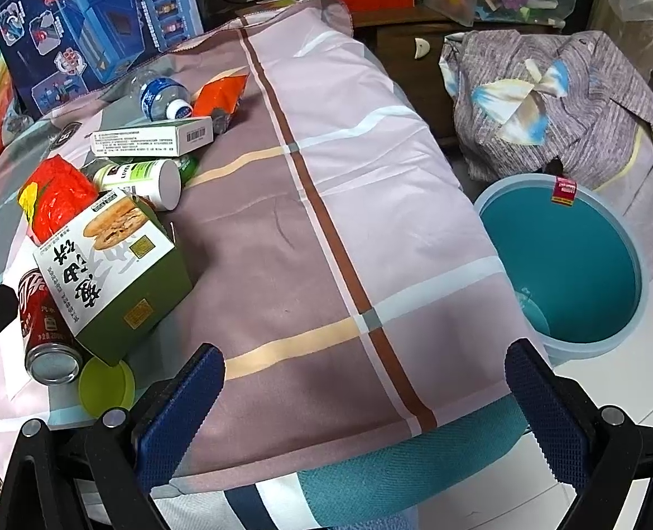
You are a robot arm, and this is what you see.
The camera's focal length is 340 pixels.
| range to the spot at 334,42 | 39.6 cm. |
| the teal bin at pixel 565,270 camera range | 41.2 cm. |
| the spot at 106,349 z distance from camera | 20.1 cm. |
| Distance (the teal bin at pixel 565,270, the spot at 221,58) | 64.0 cm. |
| depth at the spot at 249,387 | 21.1 cm. |
